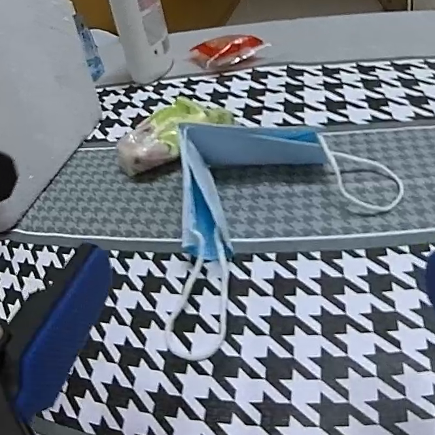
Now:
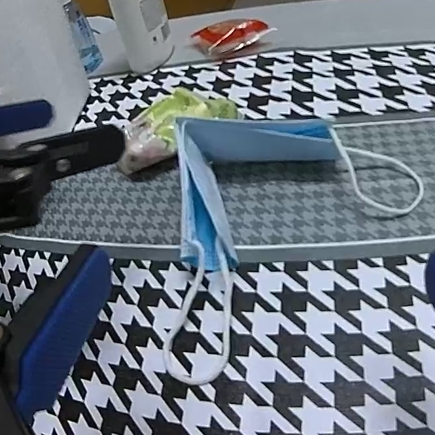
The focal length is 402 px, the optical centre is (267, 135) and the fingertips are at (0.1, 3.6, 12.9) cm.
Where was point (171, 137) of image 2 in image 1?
[173, 141]
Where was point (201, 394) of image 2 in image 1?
[200, 368]
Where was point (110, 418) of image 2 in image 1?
[115, 393]
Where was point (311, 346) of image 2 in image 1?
[299, 325]
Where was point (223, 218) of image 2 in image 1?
[221, 214]
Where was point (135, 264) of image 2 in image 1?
[139, 255]
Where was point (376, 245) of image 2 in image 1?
[359, 238]
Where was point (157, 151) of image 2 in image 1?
[159, 154]
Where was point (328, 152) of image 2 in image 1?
[317, 156]
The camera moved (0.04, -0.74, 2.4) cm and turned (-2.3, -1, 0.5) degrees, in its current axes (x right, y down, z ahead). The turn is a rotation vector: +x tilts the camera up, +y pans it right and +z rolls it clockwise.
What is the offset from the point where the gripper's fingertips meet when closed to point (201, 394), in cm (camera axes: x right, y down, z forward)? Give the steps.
Same point in image 1: (200, 368)
Lens distortion: too large to triangulate
Estimated depth ≈ 14.2 cm
Right of the camera ≈ -2.8 cm
Down from the camera ≈ 10.9 cm
From the fingertips = (right, down, depth) − fingertips = (-2.8, 10.9, 14.2) − (0.1, 3.6, 12.9) = (-2.9, 7.3, 1.3) cm
Would the fingertips close on that exact spot? no
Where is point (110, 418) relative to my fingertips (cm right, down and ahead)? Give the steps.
Same point in image 1: (115, 393)
Lens distortion: too large to triangulate
Estimated depth ≈ 13.3 cm
Right of the camera ≈ -6.9 cm
Down from the camera ≈ 12.4 cm
From the fingertips = (right, down, depth) − fingertips = (-6.9, 12.4, 13.3) − (0.1, 3.6, 12.9) = (-7.0, 8.8, 0.4) cm
Would the fingertips close on that exact spot? no
